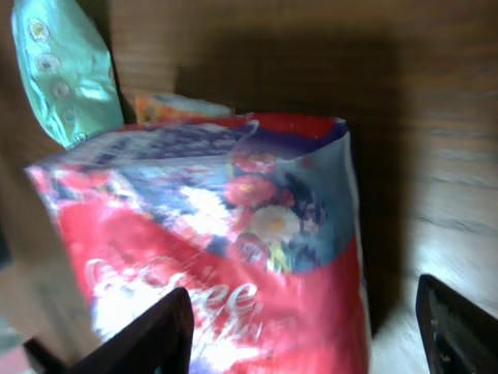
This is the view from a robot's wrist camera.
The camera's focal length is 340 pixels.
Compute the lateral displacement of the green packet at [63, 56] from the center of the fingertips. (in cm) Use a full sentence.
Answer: Seen from the wrist camera, the green packet at [63, 56] is offset from the fingertips by 14.1 centimetres left.
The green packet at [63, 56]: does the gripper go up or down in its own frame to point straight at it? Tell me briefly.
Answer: Move up.
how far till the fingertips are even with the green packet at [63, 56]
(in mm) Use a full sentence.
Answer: Along the tool axis, the green packet at [63, 56] sits beyond the tool tip by 144 millimetres.
